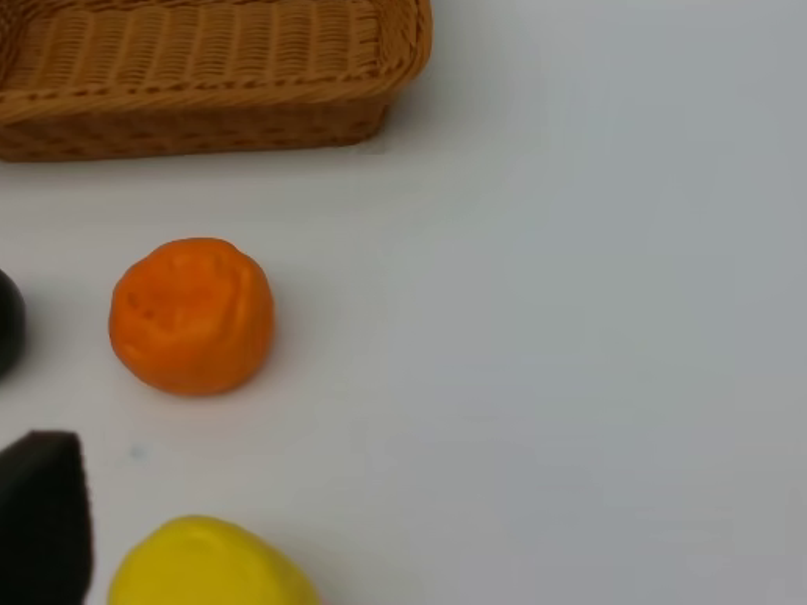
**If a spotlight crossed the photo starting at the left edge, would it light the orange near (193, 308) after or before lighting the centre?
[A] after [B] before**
[B] before

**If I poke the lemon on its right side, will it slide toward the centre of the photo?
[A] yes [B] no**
[B] no

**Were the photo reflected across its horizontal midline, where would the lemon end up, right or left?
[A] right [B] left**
[B] left

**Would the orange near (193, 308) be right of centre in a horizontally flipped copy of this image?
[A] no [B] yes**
[B] yes

